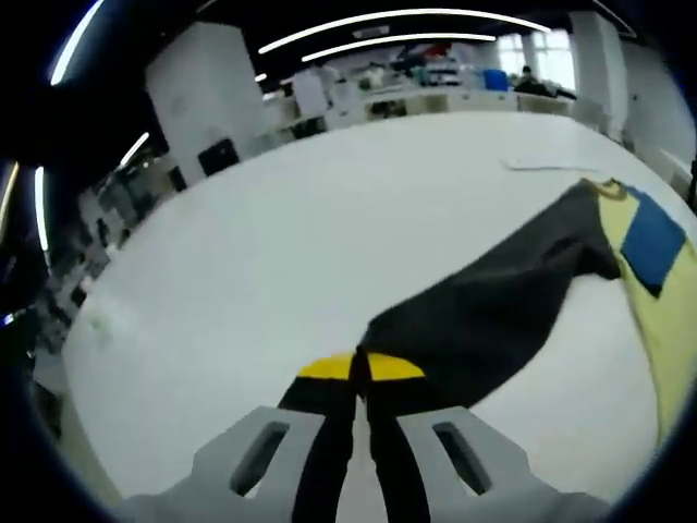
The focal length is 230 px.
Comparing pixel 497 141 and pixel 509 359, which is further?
pixel 497 141

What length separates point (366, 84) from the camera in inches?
177.32

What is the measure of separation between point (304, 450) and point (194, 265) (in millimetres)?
414

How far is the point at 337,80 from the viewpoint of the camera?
10.557ft

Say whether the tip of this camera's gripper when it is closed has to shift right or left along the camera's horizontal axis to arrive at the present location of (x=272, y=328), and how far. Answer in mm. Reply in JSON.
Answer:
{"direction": "left", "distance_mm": 78}

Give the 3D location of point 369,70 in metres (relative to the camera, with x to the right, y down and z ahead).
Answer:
(0.306, -4.580, 4.377)

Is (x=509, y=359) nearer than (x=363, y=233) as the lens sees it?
Yes

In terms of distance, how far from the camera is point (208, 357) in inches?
7.46

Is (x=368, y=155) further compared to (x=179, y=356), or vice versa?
(x=368, y=155)

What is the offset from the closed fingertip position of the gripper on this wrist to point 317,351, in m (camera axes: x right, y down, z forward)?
(-0.030, 0.027, 0.051)

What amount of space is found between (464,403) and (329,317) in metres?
0.132

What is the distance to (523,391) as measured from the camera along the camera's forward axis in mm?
106

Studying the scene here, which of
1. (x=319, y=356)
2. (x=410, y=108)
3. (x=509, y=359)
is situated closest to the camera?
(x=509, y=359)

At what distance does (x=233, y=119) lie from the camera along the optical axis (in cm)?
193.6

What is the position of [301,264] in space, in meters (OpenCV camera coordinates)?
(-0.066, 0.010, 0.266)

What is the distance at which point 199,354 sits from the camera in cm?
19.4

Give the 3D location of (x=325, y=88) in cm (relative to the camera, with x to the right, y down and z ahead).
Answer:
(-30.2, -156.2, 174.8)

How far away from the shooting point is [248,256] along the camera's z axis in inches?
12.13

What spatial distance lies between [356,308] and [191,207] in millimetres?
809

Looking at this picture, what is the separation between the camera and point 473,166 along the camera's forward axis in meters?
0.352

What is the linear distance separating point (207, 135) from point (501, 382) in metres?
2.780

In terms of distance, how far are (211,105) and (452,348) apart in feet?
8.964

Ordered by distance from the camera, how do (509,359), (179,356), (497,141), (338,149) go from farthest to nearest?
(338,149), (497,141), (179,356), (509,359)

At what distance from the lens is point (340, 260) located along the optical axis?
252mm

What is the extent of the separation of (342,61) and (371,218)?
6369 millimetres

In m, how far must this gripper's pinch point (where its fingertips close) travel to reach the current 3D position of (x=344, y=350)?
0.053

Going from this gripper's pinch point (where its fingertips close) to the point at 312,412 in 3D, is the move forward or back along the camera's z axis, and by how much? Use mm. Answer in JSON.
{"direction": "back", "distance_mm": 62}
